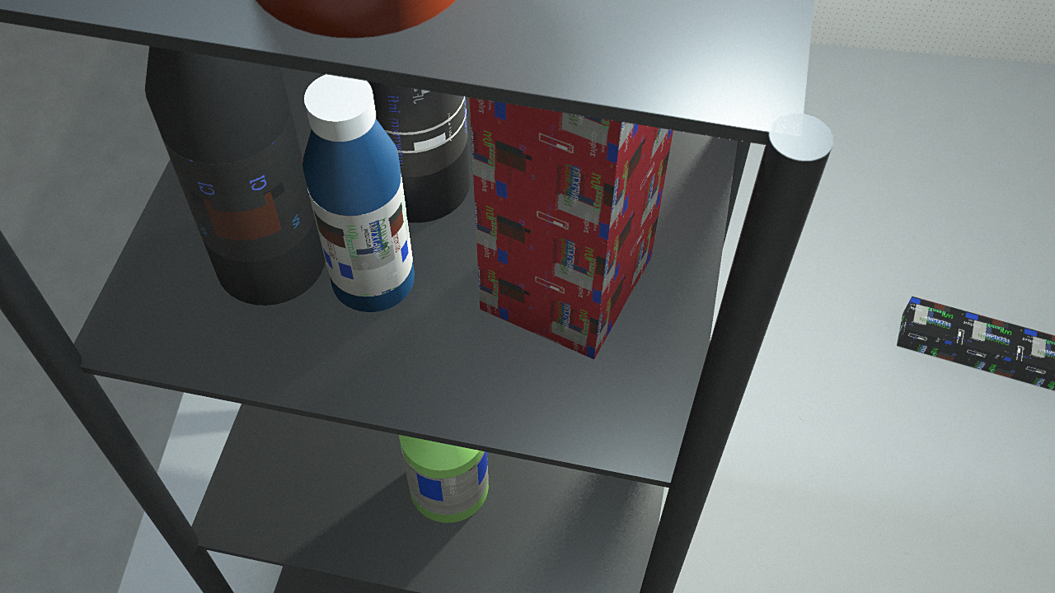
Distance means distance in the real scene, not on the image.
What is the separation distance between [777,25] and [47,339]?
37.9 centimetres

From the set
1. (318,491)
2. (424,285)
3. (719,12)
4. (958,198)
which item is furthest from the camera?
(958,198)

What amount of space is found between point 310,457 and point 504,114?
0.436 m

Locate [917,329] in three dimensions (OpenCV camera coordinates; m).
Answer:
(0.407, 0.035, 1.136)

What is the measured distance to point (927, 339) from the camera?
114.0cm

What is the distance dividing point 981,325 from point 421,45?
952 millimetres

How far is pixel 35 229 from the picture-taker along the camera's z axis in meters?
2.237

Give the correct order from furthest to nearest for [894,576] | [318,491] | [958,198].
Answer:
[958,198] → [894,576] → [318,491]

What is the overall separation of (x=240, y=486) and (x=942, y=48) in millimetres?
1069

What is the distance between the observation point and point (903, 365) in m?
1.154

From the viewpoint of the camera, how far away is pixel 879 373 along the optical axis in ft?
3.765

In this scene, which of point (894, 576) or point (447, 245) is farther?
point (894, 576)

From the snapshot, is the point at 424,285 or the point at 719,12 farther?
the point at 424,285

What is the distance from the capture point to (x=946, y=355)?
3.774 ft

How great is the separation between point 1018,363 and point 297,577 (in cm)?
75.2

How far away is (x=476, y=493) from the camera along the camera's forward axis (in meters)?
0.762

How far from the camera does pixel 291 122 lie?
51.1cm

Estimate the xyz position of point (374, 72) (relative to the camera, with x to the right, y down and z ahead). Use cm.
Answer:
(-4.7, -6.9, 33.7)

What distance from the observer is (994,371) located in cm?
114.5

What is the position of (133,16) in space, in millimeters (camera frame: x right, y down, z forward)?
(-126, -90, 348)

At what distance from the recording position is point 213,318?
22.84 inches

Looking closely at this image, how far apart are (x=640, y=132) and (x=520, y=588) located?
40.6 cm

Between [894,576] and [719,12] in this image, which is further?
[894,576]
